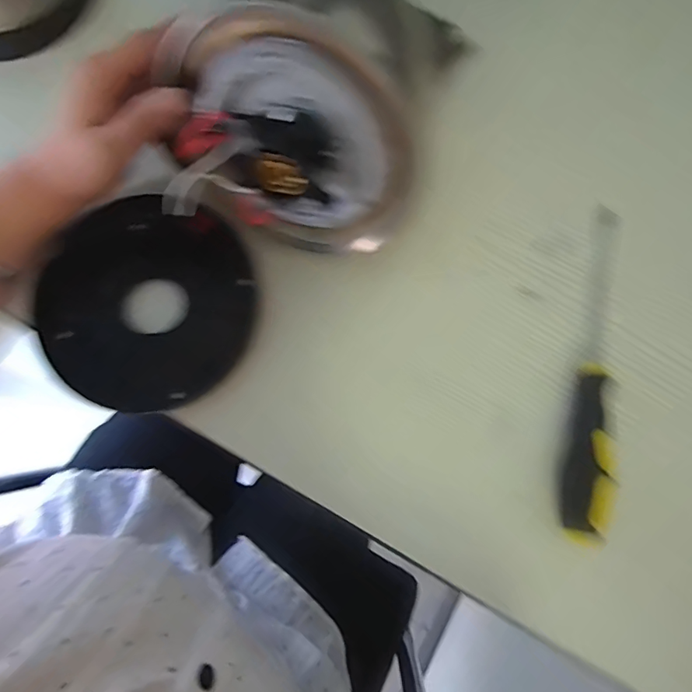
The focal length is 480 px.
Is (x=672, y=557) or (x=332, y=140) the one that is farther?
(x=672, y=557)

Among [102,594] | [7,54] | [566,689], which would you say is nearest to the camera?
[102,594]

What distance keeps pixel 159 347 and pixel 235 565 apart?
292 mm

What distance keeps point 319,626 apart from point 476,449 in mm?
290

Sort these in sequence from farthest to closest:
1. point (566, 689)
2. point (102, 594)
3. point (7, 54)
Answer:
point (566, 689)
point (7, 54)
point (102, 594)

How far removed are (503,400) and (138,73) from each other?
0.930 ft

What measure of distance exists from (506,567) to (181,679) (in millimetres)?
194

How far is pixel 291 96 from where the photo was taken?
9.43 inches

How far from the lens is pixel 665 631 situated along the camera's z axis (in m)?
0.30

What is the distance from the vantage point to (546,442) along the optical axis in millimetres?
308

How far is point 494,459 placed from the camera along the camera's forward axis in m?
0.31

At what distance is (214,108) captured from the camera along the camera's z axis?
255mm

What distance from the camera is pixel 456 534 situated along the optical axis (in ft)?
1.01

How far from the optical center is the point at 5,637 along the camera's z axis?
202 millimetres

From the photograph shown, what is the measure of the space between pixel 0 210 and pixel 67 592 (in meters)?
0.22

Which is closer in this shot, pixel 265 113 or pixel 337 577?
pixel 265 113

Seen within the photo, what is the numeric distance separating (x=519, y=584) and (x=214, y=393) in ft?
0.74

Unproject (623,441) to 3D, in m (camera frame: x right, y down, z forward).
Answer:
(0.213, 0.073, 0.368)

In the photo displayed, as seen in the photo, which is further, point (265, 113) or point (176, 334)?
point (176, 334)

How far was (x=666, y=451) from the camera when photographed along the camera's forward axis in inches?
13.75

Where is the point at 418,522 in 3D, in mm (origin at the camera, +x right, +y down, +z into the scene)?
(47, 114, 310)

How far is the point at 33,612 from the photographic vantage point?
21.7 cm

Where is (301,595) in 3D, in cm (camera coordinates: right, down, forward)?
(-4.5, 25.4, 48.9)
